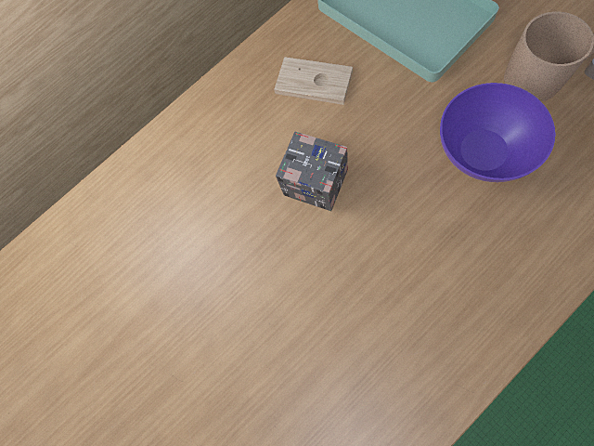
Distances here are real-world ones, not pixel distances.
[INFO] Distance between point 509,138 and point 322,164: 31.3 cm
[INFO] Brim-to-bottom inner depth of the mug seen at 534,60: 9.5 cm
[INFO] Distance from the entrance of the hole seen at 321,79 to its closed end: 1.2 cm
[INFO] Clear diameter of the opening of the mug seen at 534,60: 9.1 cm
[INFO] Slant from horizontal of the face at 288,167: 0°
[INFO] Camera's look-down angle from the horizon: 71°
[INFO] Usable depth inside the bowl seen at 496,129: 6.5 cm
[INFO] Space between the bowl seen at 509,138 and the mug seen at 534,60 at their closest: 3.4 cm
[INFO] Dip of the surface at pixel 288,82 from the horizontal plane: 0°
